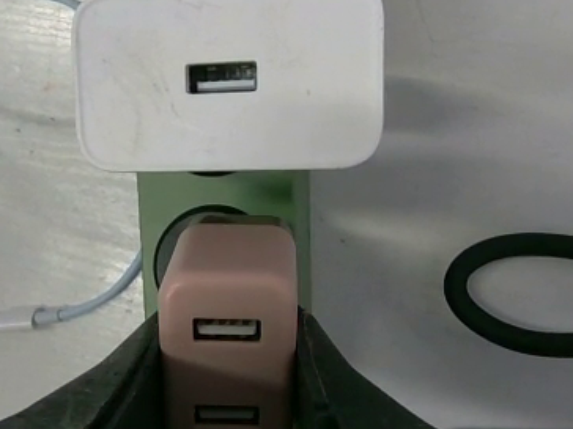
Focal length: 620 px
Query: Is the spot at pixel (439, 159) nearer to the camera than the spot at pixel (115, 49), or the other way round?
Result: The spot at pixel (115, 49).
Query: Looking at this photo, what's the depth of the spot at pixel (282, 377)?
Result: 4 inches.
Query: depth of the spot at pixel (365, 343)
Result: 8 inches.
Query: Quick one: the spot at pixel (480, 220) nearer the lens than the spot at pixel (155, 102)?
Result: No.
Query: Can you tell how far the spot at pixel (337, 159) is from the camera?
Result: 4 inches.
Query: The spot at pixel (115, 49) from the spot at pixel (439, 159), distance?
Result: 4 inches.
Query: Between the spot at pixel (337, 159) and the spot at pixel (365, 343), how far is it?
Result: 4 inches.
